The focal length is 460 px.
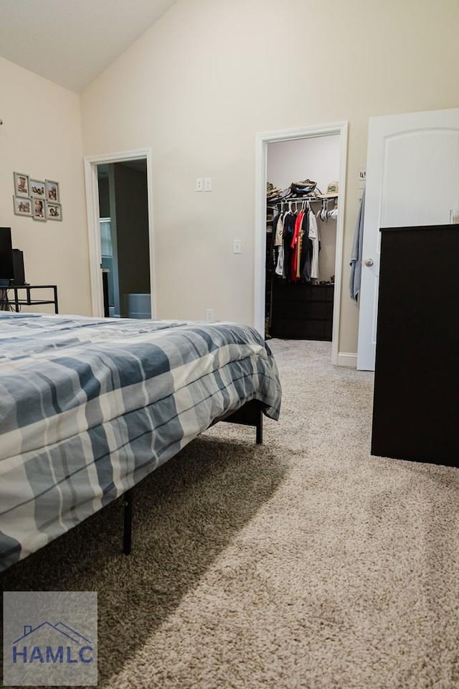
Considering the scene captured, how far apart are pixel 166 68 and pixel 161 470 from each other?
3.85 m

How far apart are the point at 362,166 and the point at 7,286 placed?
2956mm

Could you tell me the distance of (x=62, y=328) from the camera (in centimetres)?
166

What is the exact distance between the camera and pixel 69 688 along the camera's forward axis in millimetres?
827

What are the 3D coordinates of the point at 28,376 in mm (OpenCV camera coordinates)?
(-396, 63, 905)

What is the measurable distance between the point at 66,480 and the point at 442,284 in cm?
150

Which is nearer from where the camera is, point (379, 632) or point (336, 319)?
point (379, 632)

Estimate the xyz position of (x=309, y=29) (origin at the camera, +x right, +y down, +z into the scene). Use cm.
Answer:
(63, -246, 361)

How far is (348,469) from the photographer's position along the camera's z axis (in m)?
1.79

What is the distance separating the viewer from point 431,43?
10.8ft

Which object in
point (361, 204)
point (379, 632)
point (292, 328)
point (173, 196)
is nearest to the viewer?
point (379, 632)

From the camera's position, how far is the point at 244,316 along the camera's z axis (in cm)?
420

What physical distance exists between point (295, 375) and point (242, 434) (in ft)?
4.59

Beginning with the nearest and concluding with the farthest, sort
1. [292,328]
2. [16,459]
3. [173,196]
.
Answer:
[16,459] → [173,196] → [292,328]

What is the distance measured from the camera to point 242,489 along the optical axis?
162cm

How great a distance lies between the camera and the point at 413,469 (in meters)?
1.79

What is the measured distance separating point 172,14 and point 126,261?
369 cm

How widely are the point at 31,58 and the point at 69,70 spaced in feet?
1.28

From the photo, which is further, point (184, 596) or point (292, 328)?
point (292, 328)

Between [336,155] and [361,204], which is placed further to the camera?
[336,155]

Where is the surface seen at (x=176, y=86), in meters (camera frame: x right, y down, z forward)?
(-0.48, -2.33, 4.15)

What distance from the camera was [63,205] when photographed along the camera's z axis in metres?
4.51

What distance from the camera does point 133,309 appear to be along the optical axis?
7.03 m
